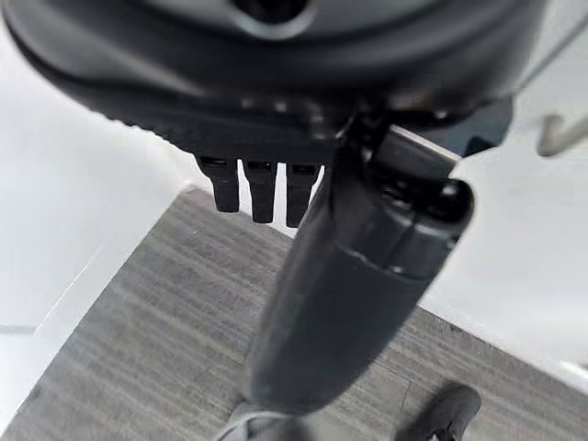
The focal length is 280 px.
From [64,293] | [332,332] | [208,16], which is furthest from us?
[64,293]

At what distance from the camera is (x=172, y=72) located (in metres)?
0.041

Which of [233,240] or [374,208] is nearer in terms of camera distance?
[374,208]

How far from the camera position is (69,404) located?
0.534 meters

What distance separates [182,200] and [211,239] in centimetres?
12.0

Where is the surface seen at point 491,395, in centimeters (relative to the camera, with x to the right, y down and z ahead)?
(36.5, 32.4, 54.7)

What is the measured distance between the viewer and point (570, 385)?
56.2 cm

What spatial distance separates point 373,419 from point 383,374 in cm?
8.2

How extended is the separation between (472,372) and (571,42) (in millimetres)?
606

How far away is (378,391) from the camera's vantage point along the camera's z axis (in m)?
0.548

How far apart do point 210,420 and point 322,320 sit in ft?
2.002

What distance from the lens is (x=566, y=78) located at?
14.5 centimetres

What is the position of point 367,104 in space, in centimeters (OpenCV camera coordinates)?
(1.0, -2.2, 4.7)

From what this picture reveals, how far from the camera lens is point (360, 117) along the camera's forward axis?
48 millimetres

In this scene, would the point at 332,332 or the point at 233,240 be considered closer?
the point at 332,332

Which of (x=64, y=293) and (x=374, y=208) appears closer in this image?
(x=374, y=208)

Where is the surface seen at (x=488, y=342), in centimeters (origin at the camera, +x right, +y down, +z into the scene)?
(38.1, 23.2, 58.3)

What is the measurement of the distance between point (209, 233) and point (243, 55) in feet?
2.066

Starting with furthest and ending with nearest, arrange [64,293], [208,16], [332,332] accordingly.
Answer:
[64,293]
[332,332]
[208,16]

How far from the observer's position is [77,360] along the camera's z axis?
0.554 meters

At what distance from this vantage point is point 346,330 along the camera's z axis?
0.062 meters

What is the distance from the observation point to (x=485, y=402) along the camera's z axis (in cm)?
54.3

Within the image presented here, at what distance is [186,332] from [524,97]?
24.68 inches
